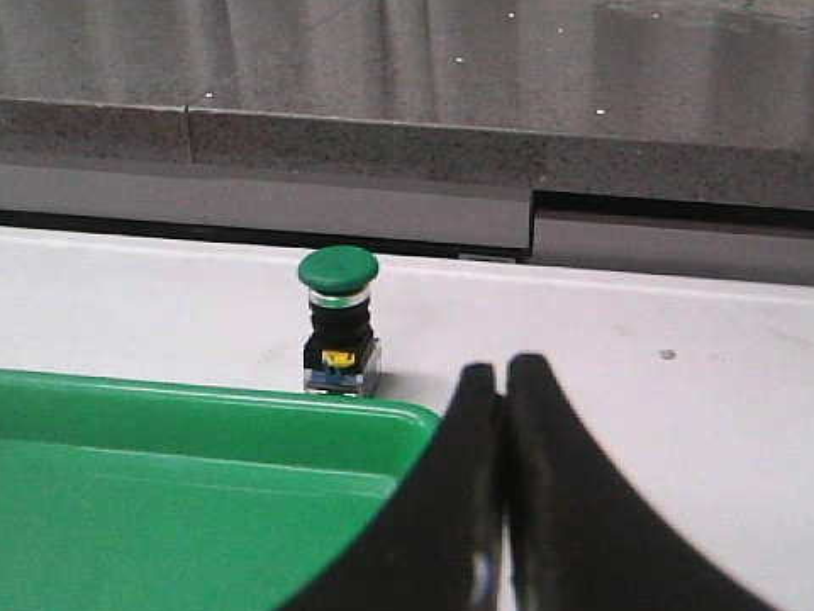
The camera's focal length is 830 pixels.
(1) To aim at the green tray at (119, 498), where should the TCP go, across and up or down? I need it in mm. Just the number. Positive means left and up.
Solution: [165, -177]
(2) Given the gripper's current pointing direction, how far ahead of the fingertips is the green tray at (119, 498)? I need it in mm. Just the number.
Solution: 192
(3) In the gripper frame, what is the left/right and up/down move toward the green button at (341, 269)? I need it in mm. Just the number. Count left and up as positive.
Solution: [78, -100]
